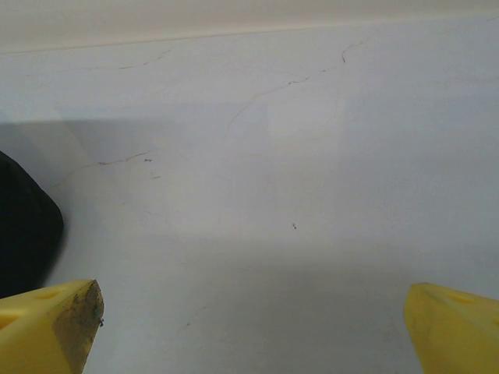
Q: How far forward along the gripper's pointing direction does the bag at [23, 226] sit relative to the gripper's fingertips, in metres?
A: 0.088
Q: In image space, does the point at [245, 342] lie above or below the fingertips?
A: below
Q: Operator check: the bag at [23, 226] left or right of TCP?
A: left
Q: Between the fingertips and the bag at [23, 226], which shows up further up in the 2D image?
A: the bag at [23, 226]
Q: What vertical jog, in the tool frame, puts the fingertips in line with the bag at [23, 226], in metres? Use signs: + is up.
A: -0.035
